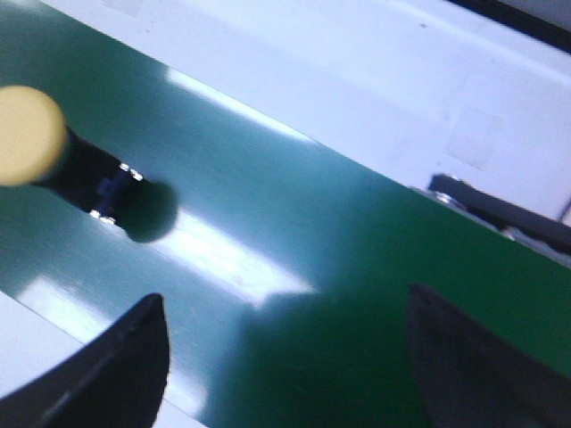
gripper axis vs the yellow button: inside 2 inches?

No

